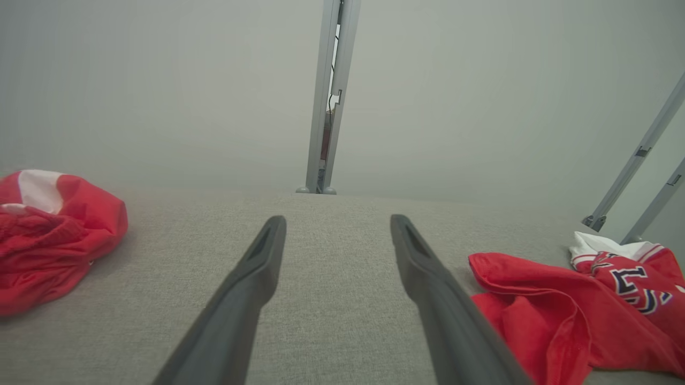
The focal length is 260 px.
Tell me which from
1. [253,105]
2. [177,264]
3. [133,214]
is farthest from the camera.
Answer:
[253,105]

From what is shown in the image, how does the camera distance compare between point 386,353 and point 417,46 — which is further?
point 417,46

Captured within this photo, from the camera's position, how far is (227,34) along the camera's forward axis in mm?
504

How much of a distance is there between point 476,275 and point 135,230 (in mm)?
356

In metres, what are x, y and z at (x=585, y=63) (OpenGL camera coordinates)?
(0.622, 0.361, -0.652)

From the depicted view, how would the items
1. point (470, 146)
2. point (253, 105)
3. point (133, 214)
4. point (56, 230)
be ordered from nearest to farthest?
point (56, 230), point (133, 214), point (253, 105), point (470, 146)

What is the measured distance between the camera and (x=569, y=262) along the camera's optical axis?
0.36 m

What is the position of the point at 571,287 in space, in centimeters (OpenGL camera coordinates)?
(20.8, -7.8, -23.6)

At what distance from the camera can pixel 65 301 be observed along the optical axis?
0.19 m

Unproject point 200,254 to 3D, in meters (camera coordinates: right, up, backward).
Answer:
(-0.141, -0.051, -0.255)

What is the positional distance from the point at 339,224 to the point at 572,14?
76.0 centimetres

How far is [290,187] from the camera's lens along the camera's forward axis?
69.8 centimetres

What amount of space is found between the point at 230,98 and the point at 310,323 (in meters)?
0.53

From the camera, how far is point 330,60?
57.3 cm

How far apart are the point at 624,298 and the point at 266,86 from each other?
641 millimetres

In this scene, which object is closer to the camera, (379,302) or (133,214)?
(379,302)

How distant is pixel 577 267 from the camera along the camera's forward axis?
327 mm

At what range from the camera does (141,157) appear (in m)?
0.59

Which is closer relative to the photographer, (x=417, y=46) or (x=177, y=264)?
(x=177, y=264)

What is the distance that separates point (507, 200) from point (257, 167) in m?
0.77

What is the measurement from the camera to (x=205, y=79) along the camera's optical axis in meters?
0.54

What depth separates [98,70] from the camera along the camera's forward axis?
1.592ft

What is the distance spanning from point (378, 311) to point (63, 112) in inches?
28.39
